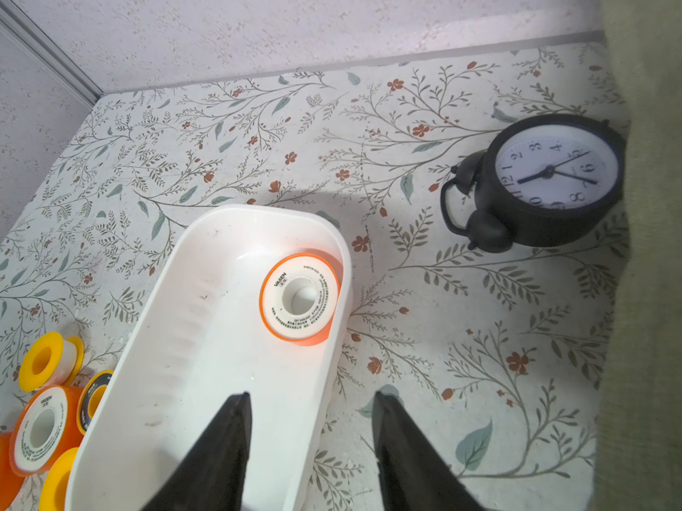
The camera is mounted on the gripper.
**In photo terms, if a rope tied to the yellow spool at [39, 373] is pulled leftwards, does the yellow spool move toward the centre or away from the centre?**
away from the centre

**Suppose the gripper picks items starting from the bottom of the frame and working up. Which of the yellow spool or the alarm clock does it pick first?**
the yellow spool

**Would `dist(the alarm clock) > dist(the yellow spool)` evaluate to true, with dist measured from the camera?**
no

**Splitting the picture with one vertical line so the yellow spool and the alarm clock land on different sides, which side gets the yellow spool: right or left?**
left

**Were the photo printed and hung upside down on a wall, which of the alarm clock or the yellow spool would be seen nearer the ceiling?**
the yellow spool

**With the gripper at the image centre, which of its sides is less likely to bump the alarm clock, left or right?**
left

